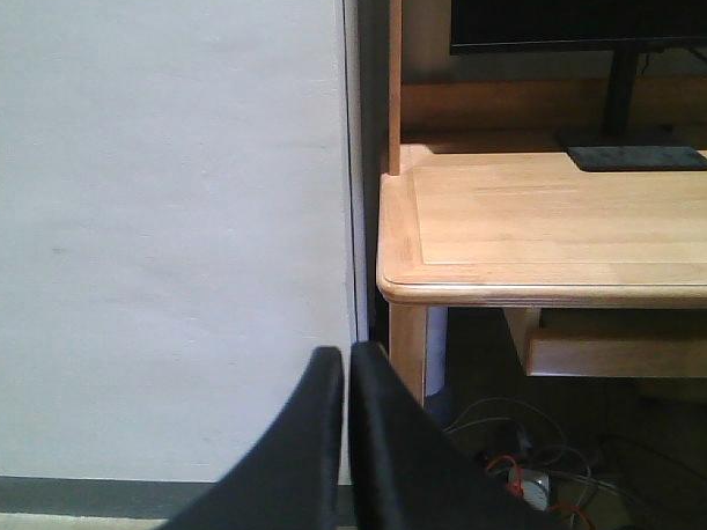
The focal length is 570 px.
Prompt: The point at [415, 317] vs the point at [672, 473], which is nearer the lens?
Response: The point at [415, 317]

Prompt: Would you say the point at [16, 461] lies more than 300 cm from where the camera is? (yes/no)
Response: No

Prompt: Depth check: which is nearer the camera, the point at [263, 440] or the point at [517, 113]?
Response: The point at [263, 440]

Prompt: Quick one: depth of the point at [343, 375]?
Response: About 10.5 cm

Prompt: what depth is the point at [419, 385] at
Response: About 63.2 cm

